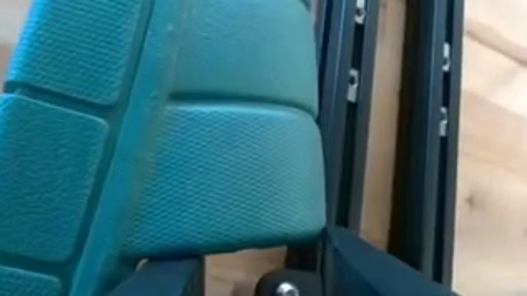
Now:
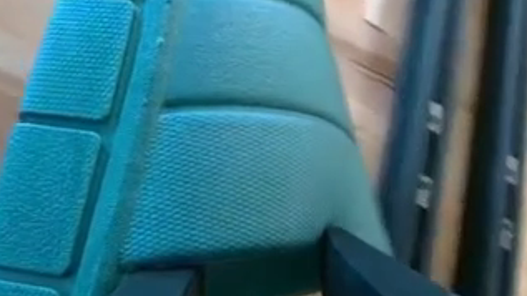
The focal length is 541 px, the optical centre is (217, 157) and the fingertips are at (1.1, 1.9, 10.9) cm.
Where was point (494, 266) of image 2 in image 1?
[433, 158]
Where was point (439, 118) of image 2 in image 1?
[364, 8]
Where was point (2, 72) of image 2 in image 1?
out of view
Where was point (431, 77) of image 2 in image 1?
out of view
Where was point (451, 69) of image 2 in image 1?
out of view
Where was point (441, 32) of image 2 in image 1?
out of view
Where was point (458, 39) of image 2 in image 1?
out of view
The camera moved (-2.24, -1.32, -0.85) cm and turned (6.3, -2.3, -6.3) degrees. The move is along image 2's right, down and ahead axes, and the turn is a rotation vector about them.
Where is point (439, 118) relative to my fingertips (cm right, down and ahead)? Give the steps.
Same point in image 1: (364, 8)
Lens distortion: small
Corrected for the turn = (364, 8) rotated by (-6.3, 2.3, 6.3) degrees = (396, 87)
Parallax in x = 396 − 439 = -43 px
Pixels from centre = 396 − 217 = 179 px
Depth = (focal length × move right − pixels from centre × move ahead) ÷ parallax = (541 × (-2.24) − 179 × (-0.85)) ÷ (-43) = (-1211.84 − (-152.15)) ÷ (-43) = -1059.69 ÷ (-43) = 24.6 cm
Right of the camera = (x − centre x) × depth ÷ focal length = (439 − 217) × 24.6 ÷ 541 = 10.1 cm
Down from the camera = (y − centre y) × depth ÷ focal length = (118 − 157) × 24.6 ÷ 541 = -1.8 cm
Offset = (right, down, depth) − fingertips = (10.1, -1.8, 24.6) − (1.1, 1.9, 10.9) = (9.0, -3.7, 13.7) cm
Between the fingers? no
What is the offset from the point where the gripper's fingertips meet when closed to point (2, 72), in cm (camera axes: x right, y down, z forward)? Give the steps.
Same point in image 1: out of view, so can't triangulate
Depth ≈ 18.3 cm
Right of the camera = (x − centre x) × depth ÷ focal length = (2 − 217) × 18.3 ÷ 541 = -7.3 cm
Down from the camera = (y − centre y) × depth ÷ focal length = (72 − 157) × 18.3 ÷ 541 = -2.9 cm
Offset = (right, down, depth) − fingertips = (-7.3, -2.9, 18.3) − (1.1, 1.9, 10.9) = (-8.4, -4.8, 7.4) cm
Between the fingers? no
